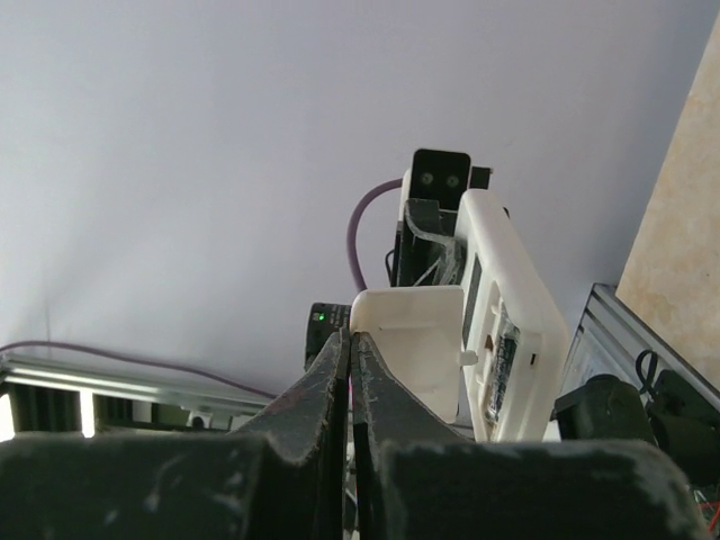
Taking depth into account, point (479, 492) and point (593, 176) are 28 in apart.
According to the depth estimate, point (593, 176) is 26 in from the camera.
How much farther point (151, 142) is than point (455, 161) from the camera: 13 in.
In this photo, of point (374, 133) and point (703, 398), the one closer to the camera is point (703, 398).
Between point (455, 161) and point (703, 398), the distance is 14 in.
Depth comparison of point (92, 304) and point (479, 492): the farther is point (92, 304).
